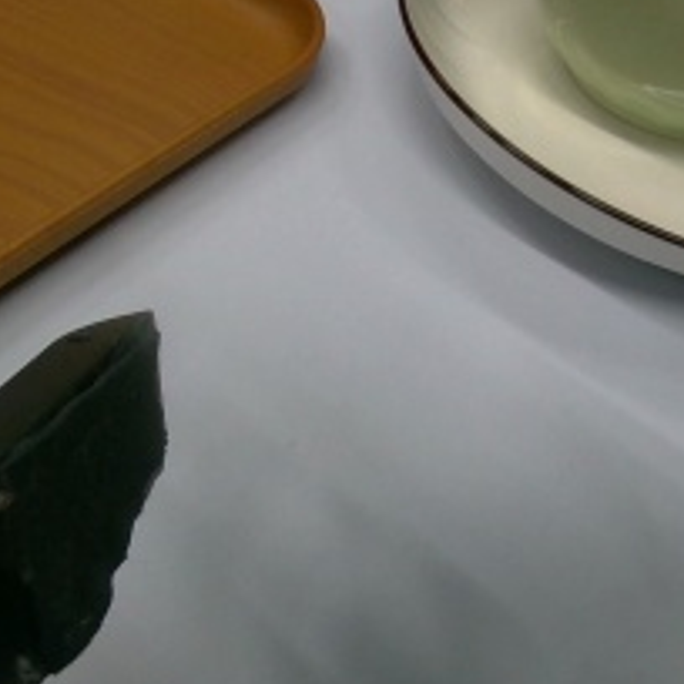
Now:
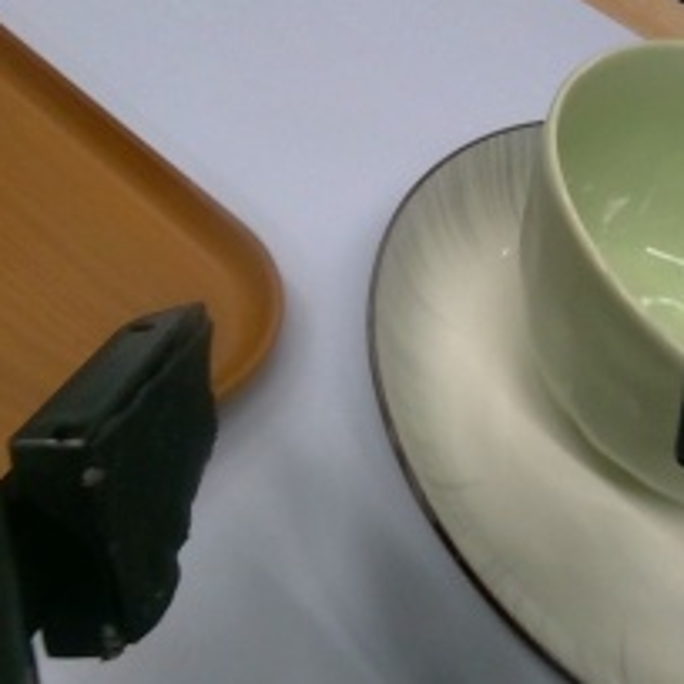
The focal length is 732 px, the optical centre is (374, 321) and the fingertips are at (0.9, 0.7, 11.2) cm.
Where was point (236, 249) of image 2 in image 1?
out of view
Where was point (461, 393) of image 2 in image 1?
[493, 93]
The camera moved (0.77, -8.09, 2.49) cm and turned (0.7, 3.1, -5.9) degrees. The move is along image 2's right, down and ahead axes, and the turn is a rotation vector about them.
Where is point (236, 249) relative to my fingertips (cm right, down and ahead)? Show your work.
Same point in image 1: out of view, so can't triangulate
Depth ≈ 19.8 cm
Right of the camera = (x - centre x) · depth / focal length = (236 - 374) · 19.8 / 732 = -3.7 cm
Down from the camera = (y - centre y) · depth / focal length = (249 - 321) · 19.8 / 732 = -1.9 cm
From the fingertips = (right, down, depth) - fingertips = (-3.7, -1.9, 19.8) - (0.9, 0.7, 11.2) = (-4.6, -2.6, 8.6) cm
Between the fingers? no
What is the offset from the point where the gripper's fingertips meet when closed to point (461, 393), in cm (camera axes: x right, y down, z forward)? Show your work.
Same point in image 1: (493, 93)
Lens distortion: small
Without the rotation = (493, 93) rotated by (-0.7, -3.1, 5.9) degrees = (474, 116)
Disparity in y = 116 - 393 = -277 px
Pixels from centre = 116 - 321 = -205 px
Depth = (focal length · move down - pixels from centre · move ahead) / disparity = (732 · (-8.09) - (-205) · 2.49) / (-277) = (-5921.88 - (-510.45)) / (-277) = -5411.43 / (-277) = 19.5 cm
Right of the camera = (x - centre x) · depth / focal length = (461 - 374) · 19.5 / 732 = 2.3 cm
Down from the camera = (y - centre y) · depth / focal length = (393 - 321) · 19.5 / 732 = 1.9 cm
From the fingertips = (right, down, depth) - fingertips = (2.3, 1.9, 19.5) - (0.9, 0.7, 11.2) = (1.4, 1.2, 8.3) cm
Between the fingers? no
